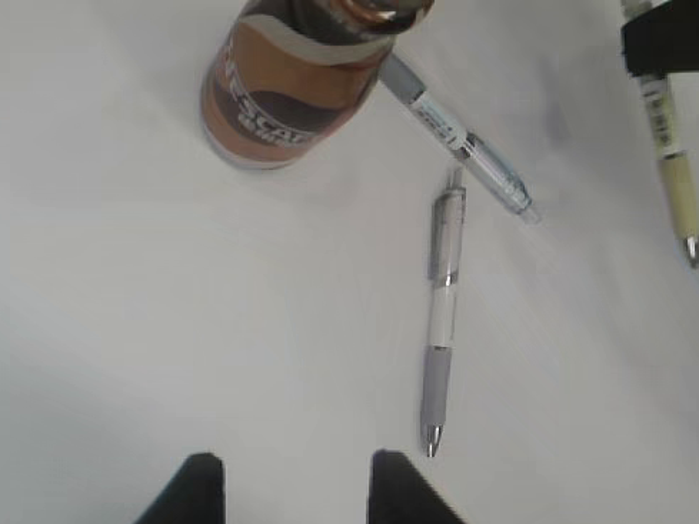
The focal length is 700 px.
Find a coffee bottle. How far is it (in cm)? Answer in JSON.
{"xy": [295, 67], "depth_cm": 24.1}
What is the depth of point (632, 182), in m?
0.41
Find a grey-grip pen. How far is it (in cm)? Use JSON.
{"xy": [450, 203], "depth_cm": 37.3}
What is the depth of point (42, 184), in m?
0.30
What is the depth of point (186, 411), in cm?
32.1
